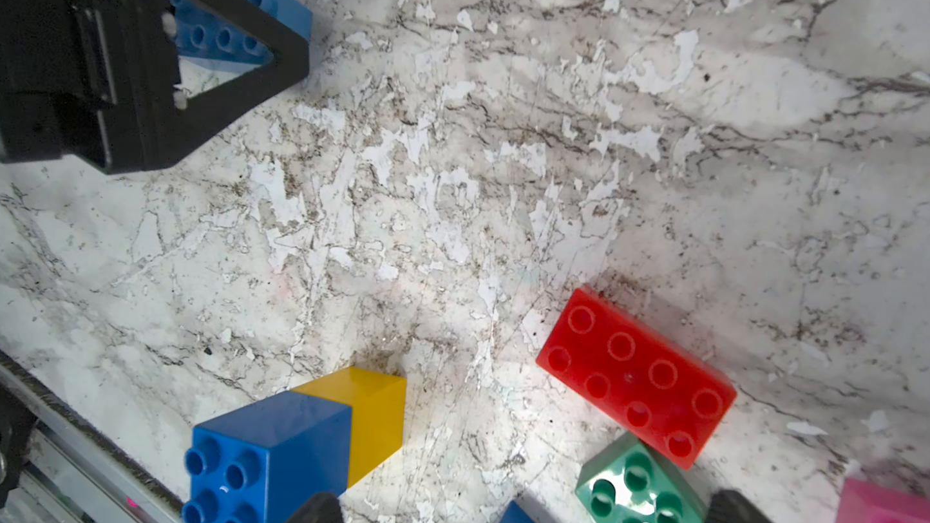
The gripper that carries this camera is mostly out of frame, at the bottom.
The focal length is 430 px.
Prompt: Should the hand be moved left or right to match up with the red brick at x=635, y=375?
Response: Right, as far as I can tell.

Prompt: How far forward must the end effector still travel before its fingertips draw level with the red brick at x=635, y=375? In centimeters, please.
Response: It's 6.0 cm.

